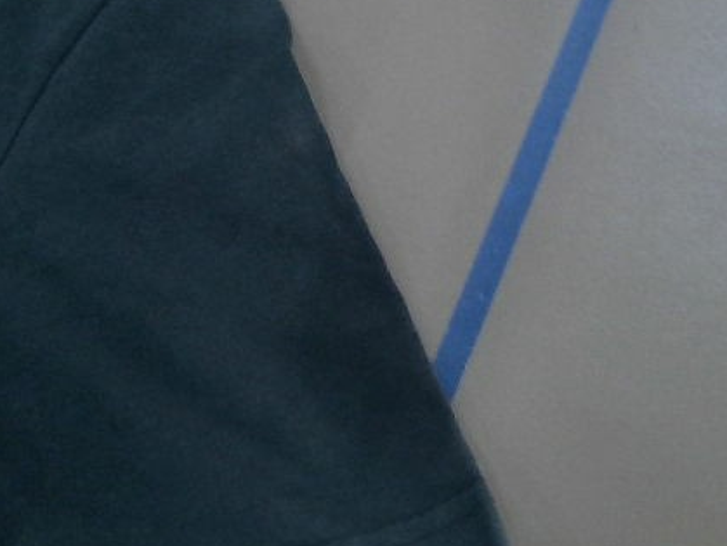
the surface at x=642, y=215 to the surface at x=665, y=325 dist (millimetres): 35
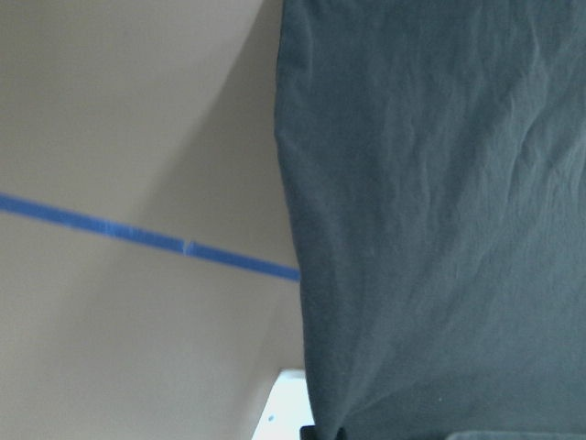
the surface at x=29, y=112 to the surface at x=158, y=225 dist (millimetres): 97
